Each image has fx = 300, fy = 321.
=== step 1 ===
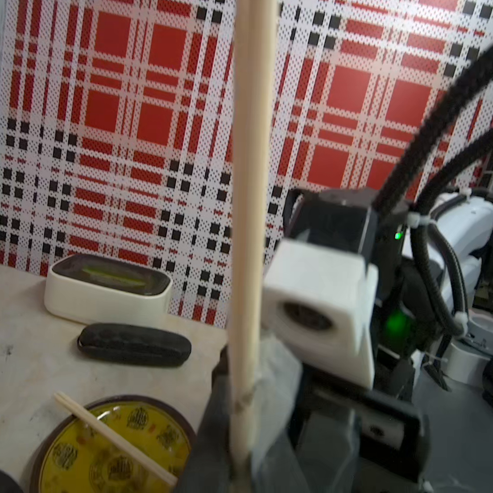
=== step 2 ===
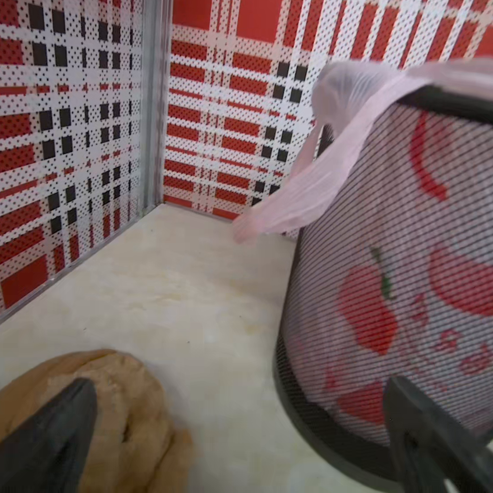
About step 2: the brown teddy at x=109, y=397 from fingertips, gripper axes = 2.8 inches to the left, 2.7 inches down, 1.8 inches forward
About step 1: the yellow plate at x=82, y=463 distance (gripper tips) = 11.5 inches
